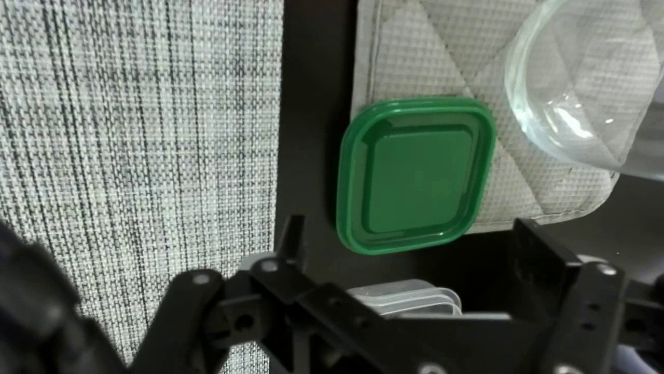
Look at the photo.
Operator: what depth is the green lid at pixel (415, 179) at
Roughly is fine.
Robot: 8 inches
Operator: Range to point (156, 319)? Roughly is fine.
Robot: 4 inches
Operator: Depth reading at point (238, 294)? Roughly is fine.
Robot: 4 inches
